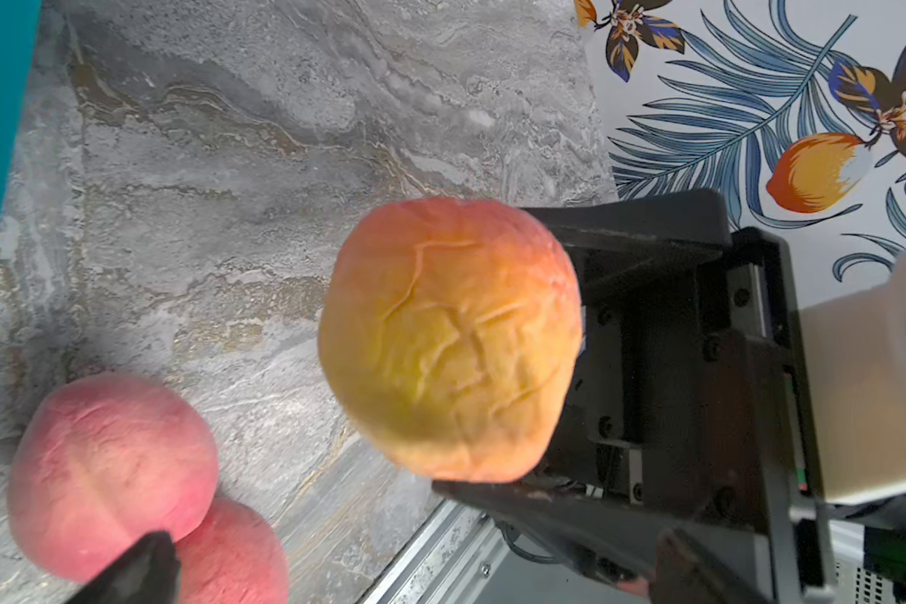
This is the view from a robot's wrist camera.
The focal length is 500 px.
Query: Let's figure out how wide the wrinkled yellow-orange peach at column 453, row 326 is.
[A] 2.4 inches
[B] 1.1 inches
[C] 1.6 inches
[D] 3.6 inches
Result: A
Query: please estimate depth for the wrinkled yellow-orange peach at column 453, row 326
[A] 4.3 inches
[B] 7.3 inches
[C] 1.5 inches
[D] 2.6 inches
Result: A
